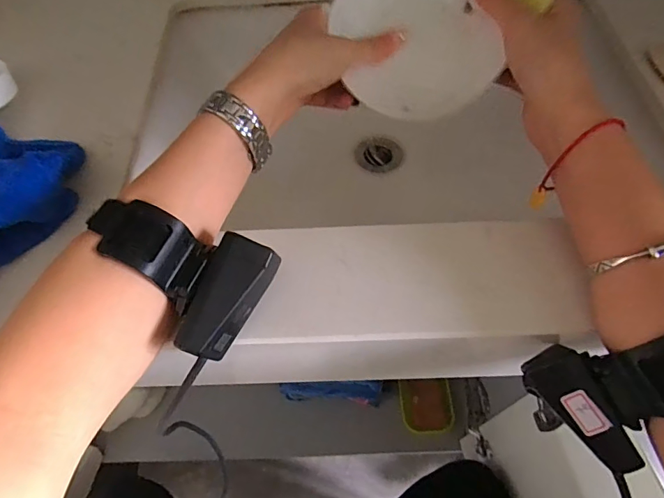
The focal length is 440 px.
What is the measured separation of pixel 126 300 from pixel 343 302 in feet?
0.415

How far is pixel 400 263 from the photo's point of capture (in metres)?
0.289

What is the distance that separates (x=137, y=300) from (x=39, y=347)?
0.048 metres

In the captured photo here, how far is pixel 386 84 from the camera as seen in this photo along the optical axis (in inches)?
13.19

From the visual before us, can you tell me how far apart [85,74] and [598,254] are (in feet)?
1.428

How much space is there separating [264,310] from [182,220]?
7.5 cm

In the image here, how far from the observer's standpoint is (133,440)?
76.0 centimetres

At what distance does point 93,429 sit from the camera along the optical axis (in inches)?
8.82

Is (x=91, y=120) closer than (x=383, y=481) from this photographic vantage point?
Yes

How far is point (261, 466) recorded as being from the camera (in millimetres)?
989

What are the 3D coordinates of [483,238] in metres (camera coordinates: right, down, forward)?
(0.101, -0.007, 0.301)

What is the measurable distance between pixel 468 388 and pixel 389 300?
471 mm

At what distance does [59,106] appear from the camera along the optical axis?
37.3 centimetres

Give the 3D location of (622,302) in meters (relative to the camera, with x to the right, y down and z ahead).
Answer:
(0.155, 0.029, 0.242)

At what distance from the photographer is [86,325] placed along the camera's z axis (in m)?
0.218

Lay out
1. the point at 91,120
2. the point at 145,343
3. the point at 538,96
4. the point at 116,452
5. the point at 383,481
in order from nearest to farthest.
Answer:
the point at 145,343
the point at 538,96
the point at 91,120
the point at 116,452
the point at 383,481

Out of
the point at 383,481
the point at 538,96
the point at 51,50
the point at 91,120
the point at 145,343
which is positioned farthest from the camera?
the point at 383,481

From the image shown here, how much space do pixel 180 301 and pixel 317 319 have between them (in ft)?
0.279

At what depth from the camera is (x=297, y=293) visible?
283 mm

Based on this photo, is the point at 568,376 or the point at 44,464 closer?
the point at 44,464

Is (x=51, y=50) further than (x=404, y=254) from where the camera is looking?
Yes

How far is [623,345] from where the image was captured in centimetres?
23.6

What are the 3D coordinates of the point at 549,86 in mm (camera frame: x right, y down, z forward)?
(130, -97, 273)
